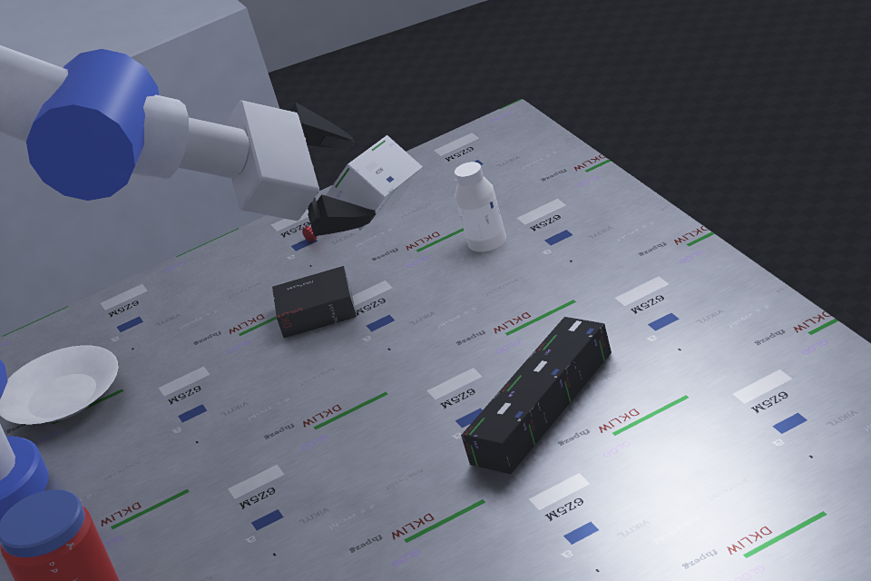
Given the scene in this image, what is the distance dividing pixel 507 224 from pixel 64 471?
0.576 meters

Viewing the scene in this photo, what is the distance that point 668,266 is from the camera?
2.061 metres

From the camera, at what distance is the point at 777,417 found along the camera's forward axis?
1806 millimetres

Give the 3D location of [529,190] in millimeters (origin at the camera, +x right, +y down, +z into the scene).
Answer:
(111, -118, 2266)

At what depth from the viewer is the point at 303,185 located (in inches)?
65.62

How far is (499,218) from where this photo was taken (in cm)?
217.0

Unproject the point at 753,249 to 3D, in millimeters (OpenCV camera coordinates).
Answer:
(606, -79, 3665)

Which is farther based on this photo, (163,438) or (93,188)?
(163,438)

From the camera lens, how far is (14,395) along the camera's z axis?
2144 mm

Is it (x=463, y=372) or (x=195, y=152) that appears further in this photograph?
(x=463, y=372)

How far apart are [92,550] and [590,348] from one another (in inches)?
20.77

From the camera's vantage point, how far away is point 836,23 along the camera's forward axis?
4335 mm

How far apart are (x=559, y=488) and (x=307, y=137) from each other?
0.402m

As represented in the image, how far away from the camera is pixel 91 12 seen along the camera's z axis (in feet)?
11.926

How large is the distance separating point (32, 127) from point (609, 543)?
2.035ft

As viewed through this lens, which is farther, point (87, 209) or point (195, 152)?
point (87, 209)

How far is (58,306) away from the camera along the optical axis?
11.688 feet

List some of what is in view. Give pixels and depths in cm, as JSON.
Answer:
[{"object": "jar", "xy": [53, 540], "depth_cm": 171.0}]
